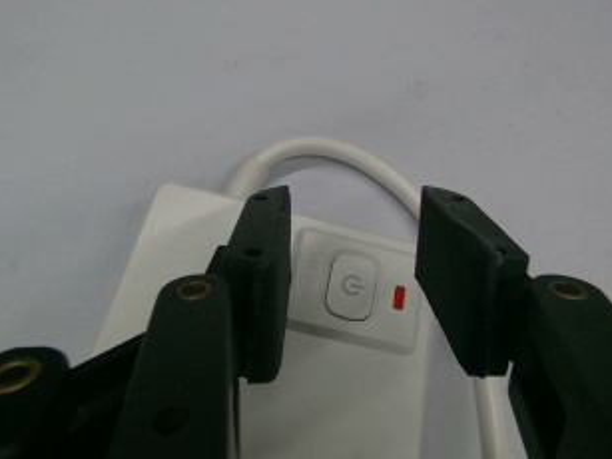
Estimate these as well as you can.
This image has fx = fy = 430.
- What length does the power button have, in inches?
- I make the power button about 0.7 inches.
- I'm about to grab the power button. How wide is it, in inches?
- My estimate is 0.5 inches.
